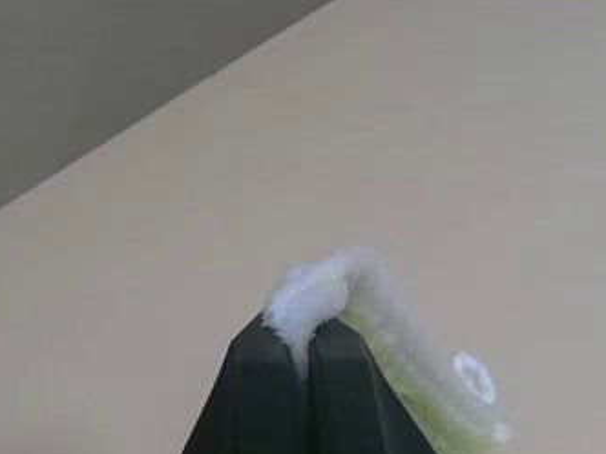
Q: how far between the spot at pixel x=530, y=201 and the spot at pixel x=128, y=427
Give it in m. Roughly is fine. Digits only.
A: 0.29
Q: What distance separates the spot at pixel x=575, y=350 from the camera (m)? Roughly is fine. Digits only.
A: 0.38
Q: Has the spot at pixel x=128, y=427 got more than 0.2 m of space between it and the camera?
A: yes
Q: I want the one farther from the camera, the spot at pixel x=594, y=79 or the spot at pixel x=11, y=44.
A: spot at pixel x=11, y=44
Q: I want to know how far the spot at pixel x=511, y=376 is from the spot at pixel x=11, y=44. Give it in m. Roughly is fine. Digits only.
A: 0.72
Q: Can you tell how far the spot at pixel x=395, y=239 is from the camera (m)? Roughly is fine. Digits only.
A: 0.49
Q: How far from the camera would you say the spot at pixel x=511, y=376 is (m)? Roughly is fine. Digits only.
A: 0.38
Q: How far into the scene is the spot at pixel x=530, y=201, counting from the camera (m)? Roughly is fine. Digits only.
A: 0.47
